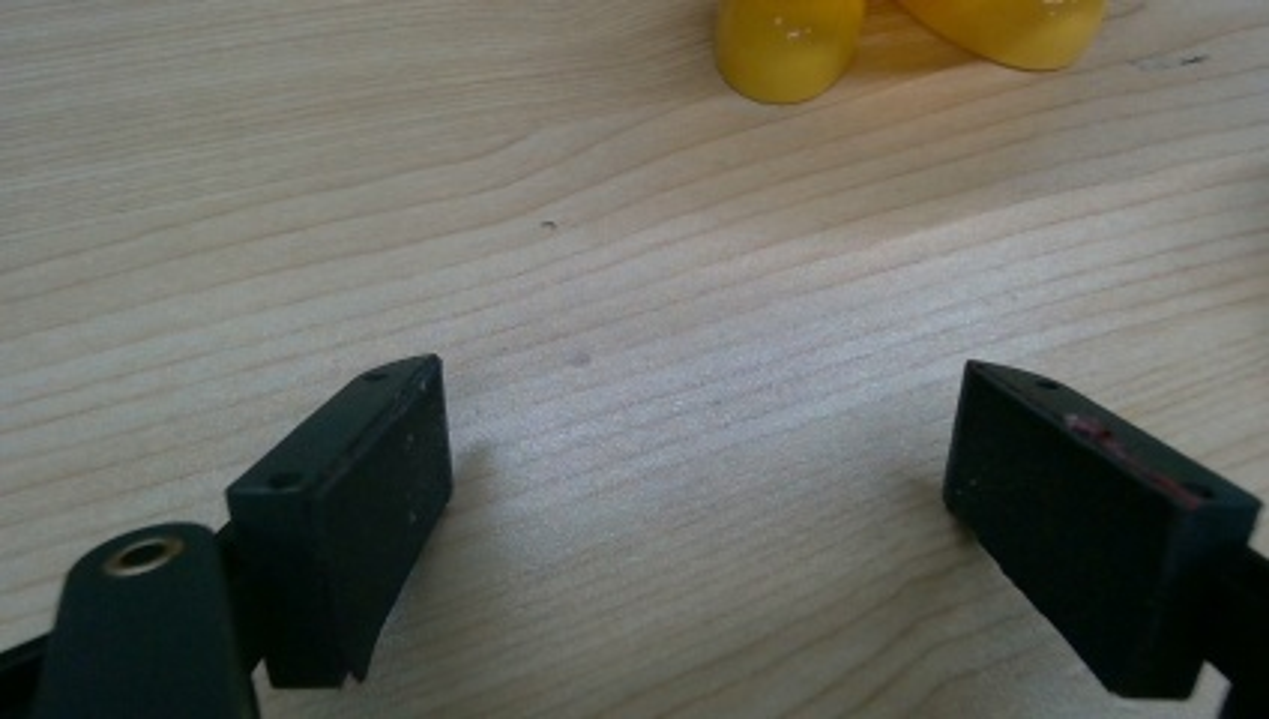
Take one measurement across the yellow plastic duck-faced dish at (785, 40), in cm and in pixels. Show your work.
Actual size ≈ 3.0 cm
Opposite edges: (716, 50), (854, 50)
Size in the image = 854 − 716 = 138 px
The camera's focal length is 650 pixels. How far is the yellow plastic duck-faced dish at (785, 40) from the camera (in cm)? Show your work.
Depth = focal length × actual size / size in the image = 650 × 3.0 / 138 = 14.1 cm
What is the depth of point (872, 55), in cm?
15.1
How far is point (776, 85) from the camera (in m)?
0.139
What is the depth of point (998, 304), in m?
0.119
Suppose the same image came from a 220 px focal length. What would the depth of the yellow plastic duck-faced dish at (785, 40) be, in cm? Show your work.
Depth = focal length × actual size / size in the image = 220 × 3.0 / 138 = 4.8 cm
